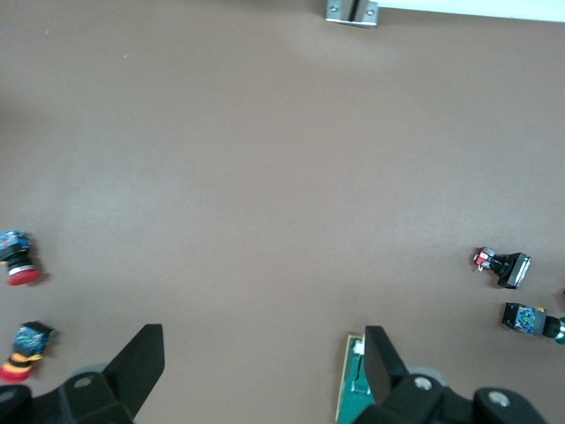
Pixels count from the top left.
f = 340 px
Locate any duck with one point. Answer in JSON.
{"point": null}
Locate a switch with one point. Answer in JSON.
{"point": [353, 389]}
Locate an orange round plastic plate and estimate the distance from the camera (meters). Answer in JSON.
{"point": null, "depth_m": null}
